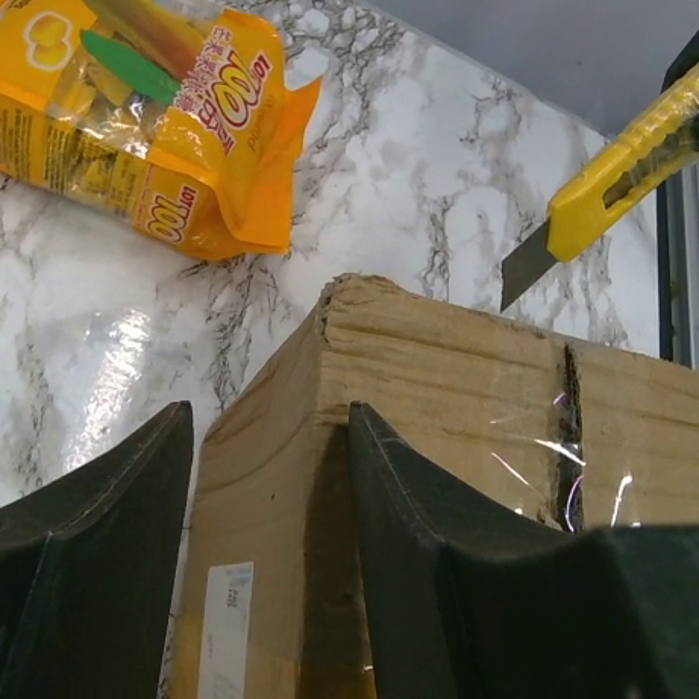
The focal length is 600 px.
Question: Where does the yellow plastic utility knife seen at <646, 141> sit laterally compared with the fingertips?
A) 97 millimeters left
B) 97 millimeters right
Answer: B

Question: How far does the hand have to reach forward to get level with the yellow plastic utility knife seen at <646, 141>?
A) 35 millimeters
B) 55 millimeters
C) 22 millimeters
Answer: B

